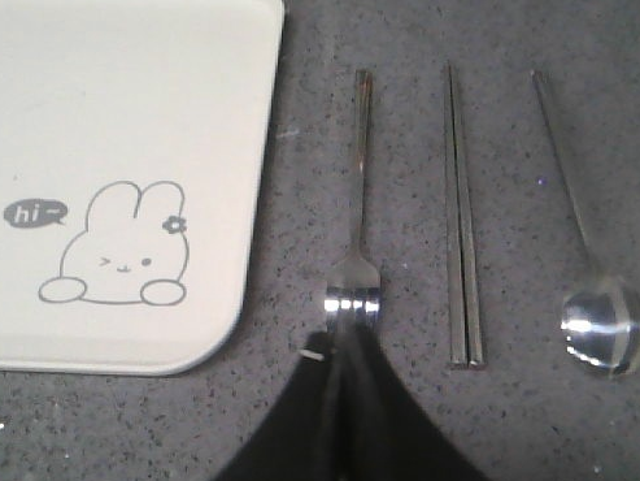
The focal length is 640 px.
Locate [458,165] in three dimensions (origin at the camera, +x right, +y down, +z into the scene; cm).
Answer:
(7.3, -3.9, 33.4)

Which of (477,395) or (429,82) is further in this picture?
(429,82)

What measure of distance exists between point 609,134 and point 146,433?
0.900 feet

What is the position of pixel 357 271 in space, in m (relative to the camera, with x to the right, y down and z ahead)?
(0.018, 0.014, 0.301)

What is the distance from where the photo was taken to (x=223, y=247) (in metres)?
0.310

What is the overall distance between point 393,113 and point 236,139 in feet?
0.292

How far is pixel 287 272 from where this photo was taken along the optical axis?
11.97 inches

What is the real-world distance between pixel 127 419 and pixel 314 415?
0.686 feet

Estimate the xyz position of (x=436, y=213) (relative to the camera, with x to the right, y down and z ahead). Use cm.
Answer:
(5.9, -1.3, 31.9)

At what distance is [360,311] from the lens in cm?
29.1

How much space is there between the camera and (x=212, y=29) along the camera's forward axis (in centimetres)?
39.5

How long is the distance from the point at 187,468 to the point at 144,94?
0.210 meters

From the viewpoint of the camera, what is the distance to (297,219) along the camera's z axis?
0.320m

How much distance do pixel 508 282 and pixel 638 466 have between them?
0.290 feet

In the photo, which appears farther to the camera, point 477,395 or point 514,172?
point 514,172

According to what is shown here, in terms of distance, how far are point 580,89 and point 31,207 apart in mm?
304

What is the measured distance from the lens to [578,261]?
0.990 feet

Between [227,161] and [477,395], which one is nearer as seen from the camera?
[477,395]

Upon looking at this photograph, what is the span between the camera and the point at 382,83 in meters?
0.368

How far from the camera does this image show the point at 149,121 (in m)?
0.356

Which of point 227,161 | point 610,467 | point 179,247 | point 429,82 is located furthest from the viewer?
point 429,82

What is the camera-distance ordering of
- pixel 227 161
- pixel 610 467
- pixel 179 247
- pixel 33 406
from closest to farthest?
pixel 610 467 → pixel 33 406 → pixel 179 247 → pixel 227 161

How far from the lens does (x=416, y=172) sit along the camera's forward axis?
33.3cm
